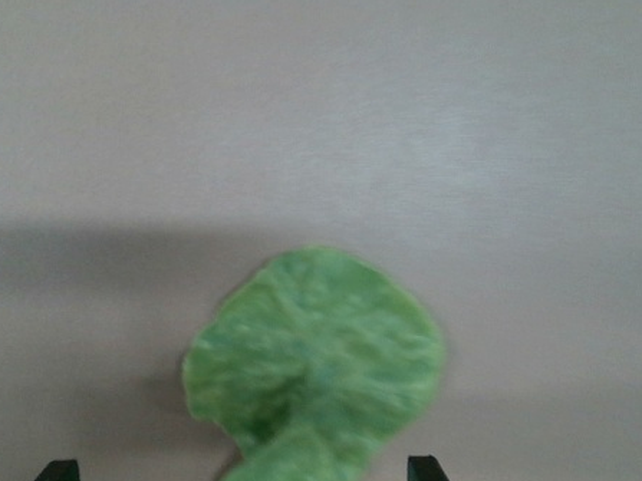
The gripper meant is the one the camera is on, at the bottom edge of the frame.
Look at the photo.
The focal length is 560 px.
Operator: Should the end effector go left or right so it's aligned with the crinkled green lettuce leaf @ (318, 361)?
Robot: Right.
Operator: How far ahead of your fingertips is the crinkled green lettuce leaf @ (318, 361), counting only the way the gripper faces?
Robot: 8.5cm.
